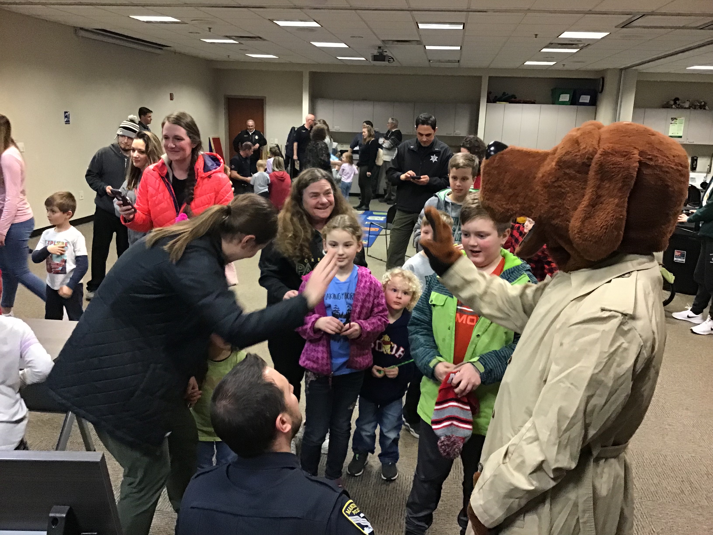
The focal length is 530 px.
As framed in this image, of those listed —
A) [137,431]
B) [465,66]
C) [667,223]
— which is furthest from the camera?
[465,66]

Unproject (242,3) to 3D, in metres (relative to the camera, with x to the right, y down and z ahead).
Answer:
(-1.35, -3.12, 6.27)

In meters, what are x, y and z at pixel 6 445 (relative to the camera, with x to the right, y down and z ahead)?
(-1.19, 0.60, 1.80)

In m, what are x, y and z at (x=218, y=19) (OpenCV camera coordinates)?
(-1.92, -3.45, 7.37)

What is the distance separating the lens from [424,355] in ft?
6.42

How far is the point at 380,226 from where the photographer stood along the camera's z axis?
348 inches

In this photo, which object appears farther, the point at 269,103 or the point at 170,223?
the point at 269,103

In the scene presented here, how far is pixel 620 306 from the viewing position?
0.99 meters

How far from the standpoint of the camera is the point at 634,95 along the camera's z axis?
12398mm

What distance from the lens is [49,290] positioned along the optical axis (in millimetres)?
3744

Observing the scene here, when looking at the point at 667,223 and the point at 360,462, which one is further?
the point at 360,462

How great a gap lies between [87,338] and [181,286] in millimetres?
350

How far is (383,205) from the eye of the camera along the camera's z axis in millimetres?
12055

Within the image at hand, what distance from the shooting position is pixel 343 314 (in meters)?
2.27

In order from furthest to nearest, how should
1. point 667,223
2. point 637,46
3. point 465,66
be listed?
point 465,66 > point 637,46 > point 667,223

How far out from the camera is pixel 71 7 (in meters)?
6.68

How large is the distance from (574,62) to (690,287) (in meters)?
6.53

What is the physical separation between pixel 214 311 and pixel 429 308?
850mm

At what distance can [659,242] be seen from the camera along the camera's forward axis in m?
1.06

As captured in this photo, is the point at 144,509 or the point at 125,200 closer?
the point at 144,509

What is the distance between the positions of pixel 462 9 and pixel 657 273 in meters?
5.79

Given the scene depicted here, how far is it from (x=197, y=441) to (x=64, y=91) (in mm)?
8158

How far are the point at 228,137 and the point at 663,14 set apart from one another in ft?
36.5
